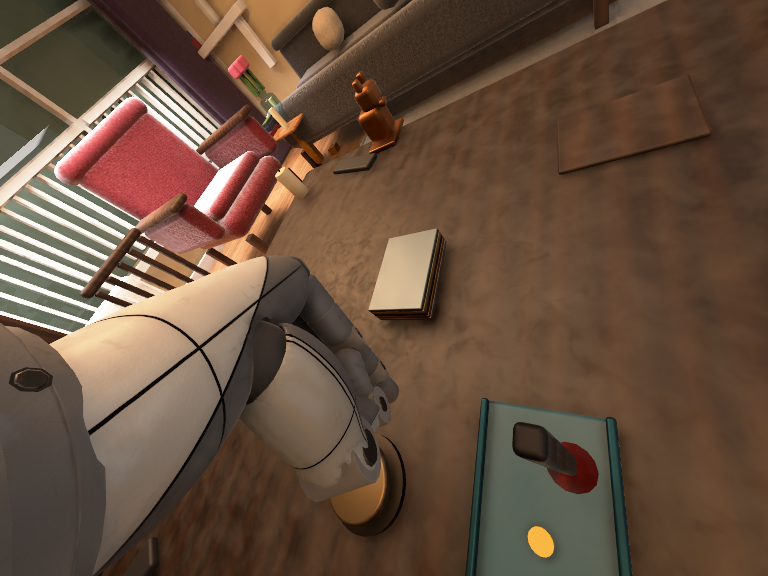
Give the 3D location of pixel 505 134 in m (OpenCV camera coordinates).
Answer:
(0.237, -0.299, 0.560)

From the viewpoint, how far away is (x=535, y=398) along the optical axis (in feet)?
1.034

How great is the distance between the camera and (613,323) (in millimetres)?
310

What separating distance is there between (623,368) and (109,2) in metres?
4.622

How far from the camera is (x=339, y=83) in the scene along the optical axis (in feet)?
7.738

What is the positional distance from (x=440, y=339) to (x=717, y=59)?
54.0 centimetres

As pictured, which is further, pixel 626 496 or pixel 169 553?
pixel 169 553

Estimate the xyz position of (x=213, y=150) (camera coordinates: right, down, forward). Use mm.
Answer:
(-1679, -1354, 2830)

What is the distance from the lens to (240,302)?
0.263 ft

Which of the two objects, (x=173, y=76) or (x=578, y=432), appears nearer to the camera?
(x=578, y=432)

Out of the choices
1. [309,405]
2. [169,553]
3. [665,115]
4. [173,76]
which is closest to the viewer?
[309,405]

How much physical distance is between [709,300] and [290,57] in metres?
3.972

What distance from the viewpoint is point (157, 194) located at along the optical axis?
2.550 m

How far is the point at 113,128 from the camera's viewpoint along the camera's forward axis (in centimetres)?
232.7

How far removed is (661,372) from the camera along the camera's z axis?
0.270 meters

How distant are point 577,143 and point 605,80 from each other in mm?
155

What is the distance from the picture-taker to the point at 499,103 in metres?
0.620

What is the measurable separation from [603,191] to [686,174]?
0.259ft

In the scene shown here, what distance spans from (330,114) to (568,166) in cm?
270.8

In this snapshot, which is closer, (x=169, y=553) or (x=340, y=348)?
(x=340, y=348)

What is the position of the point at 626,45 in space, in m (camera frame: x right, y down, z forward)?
(0.422, -0.422, 0.500)

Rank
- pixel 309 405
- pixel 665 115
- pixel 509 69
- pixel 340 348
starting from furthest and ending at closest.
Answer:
pixel 509 69 → pixel 665 115 → pixel 340 348 → pixel 309 405

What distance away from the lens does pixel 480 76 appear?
7.392ft
